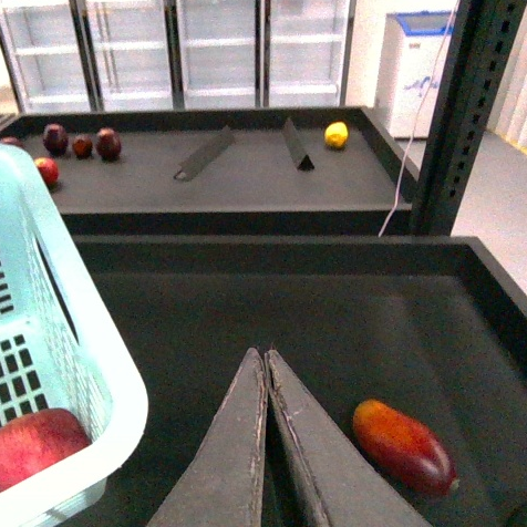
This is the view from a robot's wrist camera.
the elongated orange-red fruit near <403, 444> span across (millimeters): 68
